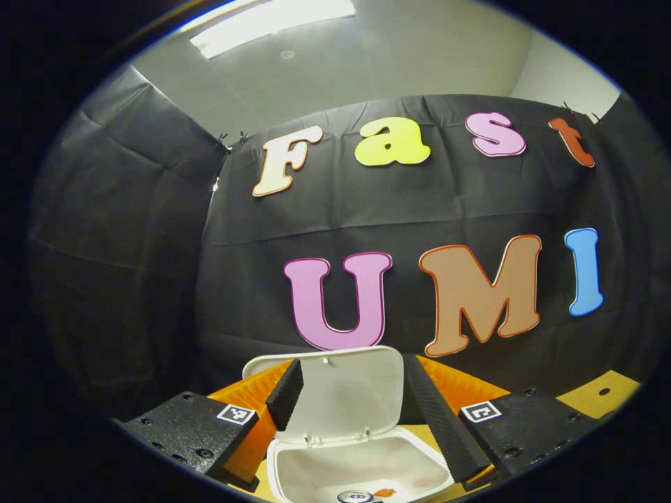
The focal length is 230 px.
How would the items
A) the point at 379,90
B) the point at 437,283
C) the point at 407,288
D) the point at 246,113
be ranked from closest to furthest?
the point at 437,283 → the point at 407,288 → the point at 379,90 → the point at 246,113

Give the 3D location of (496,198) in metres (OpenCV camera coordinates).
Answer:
(0.396, -0.153, 0.428)

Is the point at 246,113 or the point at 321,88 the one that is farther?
the point at 246,113

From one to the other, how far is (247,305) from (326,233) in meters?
0.357

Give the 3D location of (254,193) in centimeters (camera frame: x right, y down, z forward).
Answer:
(-29.6, -23.3, 73.4)

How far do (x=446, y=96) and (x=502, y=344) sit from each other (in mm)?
933

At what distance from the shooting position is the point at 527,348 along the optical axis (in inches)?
13.64

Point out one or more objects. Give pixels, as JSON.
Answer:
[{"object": "pop can", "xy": [353, 497]}, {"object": "garbage bin", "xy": [357, 468]}, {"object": "lid", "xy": [347, 395]}]

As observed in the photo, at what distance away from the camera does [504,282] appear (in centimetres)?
39.2

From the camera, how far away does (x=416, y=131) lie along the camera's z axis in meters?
0.558

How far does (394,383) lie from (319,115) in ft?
3.201

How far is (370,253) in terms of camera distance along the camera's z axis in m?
0.531

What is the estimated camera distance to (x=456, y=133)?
0.504m

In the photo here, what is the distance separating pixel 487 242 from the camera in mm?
424

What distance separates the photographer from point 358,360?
0.206 metres

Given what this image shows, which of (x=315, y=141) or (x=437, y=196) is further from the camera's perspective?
(x=315, y=141)

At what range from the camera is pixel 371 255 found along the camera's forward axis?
52.9 centimetres

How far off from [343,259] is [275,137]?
2.236 feet
